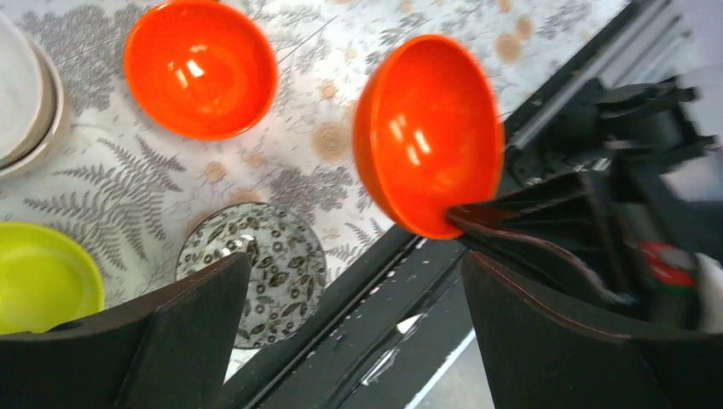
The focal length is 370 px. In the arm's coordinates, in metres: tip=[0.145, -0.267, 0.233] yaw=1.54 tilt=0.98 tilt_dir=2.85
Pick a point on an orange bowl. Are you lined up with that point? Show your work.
Orange bowl: pixel (199, 59)
Spot straight below the gripper: (284, 240)
Gap right in the picture ≈ -0.075 m
Gap up in the picture ≈ 0.154 m
Picture right, in the arm's axes = (cos(yaw), sin(yaw)) = (cos(1.54), sin(1.54)) = (0.031, 1.000)
Picture up, in the arm's axes = (-sin(yaw), cos(yaw)) = (-1.000, 0.031)
Move = gap right × picture right + gap up × picture up = -0.075 × (0.031, 1.000) + 0.154 × (-1.000, 0.031) = (-0.156, -0.070) m
New position = tip + move = (0.145, -0.267) + (-0.156, -0.070) = (-0.011, -0.337) m
Length of the move = √((-0.156)² + (-0.070)²) = 0.171 m
Lined up (within 0.02 m)? 0.171 ≥ 0.02, so no
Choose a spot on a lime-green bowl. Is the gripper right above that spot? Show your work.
Lime-green bowl: pixel (51, 280)
Spot straight below the gripper: (284, 240)
Gap right in the picture ≈ -0.178 m
Gap up in the picture ≈ -0.031 m
Picture right, in the arm's axes = (cos(yaw), sin(yaw)) = (cos(1.54), sin(1.54)) = (0.031, 1.000)
Picture up, in the arm's axes = (-sin(yaw), cos(yaw)) = (-1.000, 0.031)
Move = gap right × picture right + gap up × picture up = -0.178 × (0.031, 1.000) + (-0.031) × (-1.000, 0.031) = (0.025, -0.179) m
New position = tip + move = (0.145, -0.267) + (0.025, -0.179) = (0.170, -0.446) m
Length of the move = √(0.025² + (-0.179)²) = 0.181 m
Lined up (within 0.02 m)? 0.181 ≥ 0.02, so no
